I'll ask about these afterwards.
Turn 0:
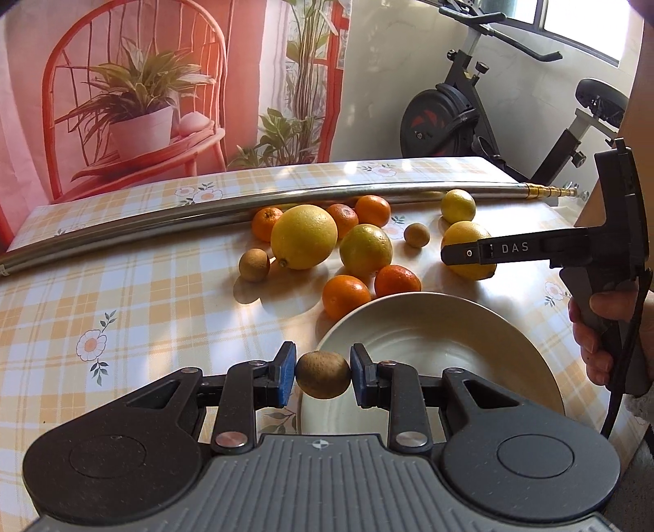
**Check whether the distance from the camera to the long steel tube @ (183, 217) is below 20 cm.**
No

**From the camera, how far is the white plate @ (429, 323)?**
Roughly 22.8 cm from the viewpoint.

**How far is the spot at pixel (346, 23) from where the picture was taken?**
72.7 cm, roughly.

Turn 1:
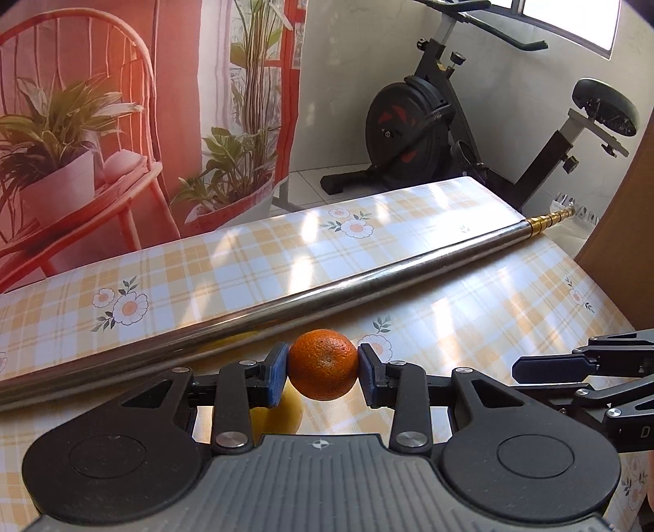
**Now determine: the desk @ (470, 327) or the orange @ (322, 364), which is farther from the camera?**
The desk lies farther out.

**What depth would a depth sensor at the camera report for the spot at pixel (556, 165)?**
About 62.3 cm from the camera.

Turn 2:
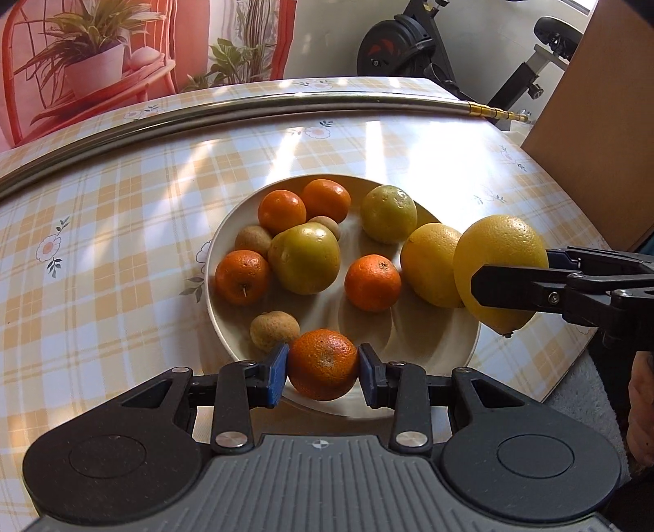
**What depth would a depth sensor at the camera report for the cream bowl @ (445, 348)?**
The cream bowl @ (445, 348) sits about 19.1 cm away.

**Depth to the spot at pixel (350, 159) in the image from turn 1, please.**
I'd estimate 145.7 cm.

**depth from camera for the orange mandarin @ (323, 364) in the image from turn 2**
Approximately 12.5 cm.

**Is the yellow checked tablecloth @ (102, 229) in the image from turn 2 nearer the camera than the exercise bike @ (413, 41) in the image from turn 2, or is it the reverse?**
Looks like the yellow checked tablecloth.

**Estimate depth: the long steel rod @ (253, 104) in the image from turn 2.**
I'd estimate 31.4 cm.

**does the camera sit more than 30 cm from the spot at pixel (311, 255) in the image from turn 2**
No

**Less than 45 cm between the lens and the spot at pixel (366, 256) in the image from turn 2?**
Yes

